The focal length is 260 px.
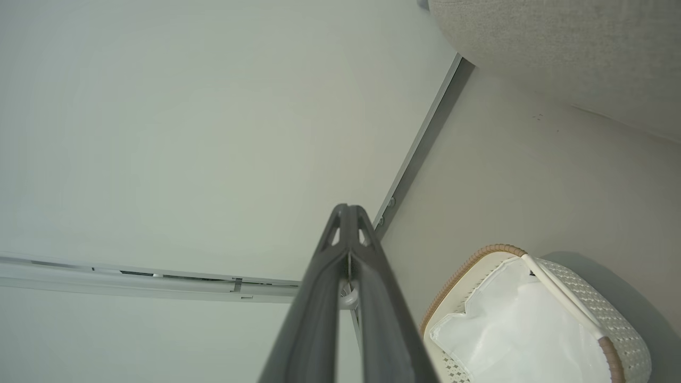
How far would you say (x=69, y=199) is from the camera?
25.90 inches

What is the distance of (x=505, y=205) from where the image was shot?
0.539m

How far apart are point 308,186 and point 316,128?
0.182 m

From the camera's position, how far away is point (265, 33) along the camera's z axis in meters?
0.566

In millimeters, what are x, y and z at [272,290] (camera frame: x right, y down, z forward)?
(-245, 363, 936)

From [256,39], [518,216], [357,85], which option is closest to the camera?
[518,216]

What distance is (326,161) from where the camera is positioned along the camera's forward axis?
75.7 cm

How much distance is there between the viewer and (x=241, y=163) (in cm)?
71.5

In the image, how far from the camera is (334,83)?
2.122 feet

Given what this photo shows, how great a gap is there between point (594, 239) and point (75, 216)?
1.159m

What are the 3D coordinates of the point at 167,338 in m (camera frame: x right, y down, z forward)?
(-0.454, 0.388, 0.664)

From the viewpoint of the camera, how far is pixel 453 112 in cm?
74.7

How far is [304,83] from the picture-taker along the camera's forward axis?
636 millimetres

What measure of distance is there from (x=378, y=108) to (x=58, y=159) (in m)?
0.805

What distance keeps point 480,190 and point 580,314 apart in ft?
1.230

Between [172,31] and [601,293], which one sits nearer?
[601,293]

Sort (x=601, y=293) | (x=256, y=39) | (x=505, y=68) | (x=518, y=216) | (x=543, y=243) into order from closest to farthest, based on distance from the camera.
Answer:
1. (x=505, y=68)
2. (x=601, y=293)
3. (x=543, y=243)
4. (x=518, y=216)
5. (x=256, y=39)

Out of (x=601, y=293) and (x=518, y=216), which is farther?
(x=518, y=216)

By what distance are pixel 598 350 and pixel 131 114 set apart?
91.8cm

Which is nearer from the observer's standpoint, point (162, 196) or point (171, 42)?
point (171, 42)

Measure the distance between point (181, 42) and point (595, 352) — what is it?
33.74 inches

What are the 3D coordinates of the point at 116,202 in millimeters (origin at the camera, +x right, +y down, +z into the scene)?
(-609, 35, 690)

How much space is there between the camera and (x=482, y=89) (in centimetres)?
65.6
